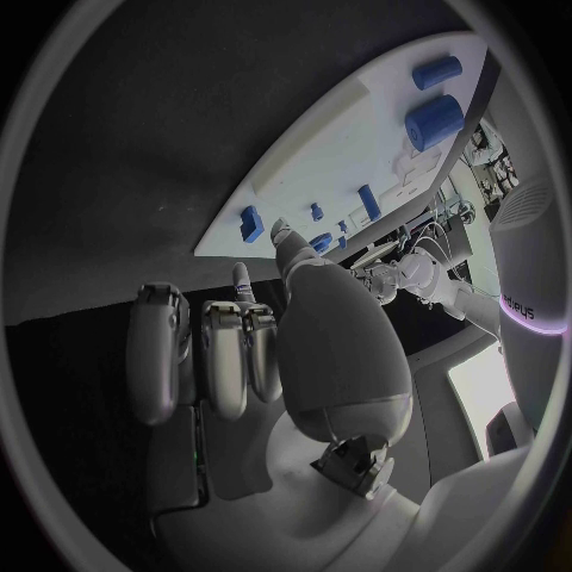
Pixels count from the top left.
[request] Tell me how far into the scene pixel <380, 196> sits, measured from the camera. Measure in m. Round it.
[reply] 0.24
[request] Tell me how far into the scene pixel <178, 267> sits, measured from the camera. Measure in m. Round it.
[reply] 0.20
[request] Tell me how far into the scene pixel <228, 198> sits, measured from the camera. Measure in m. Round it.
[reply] 0.14
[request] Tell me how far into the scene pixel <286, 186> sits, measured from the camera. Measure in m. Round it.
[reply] 0.13
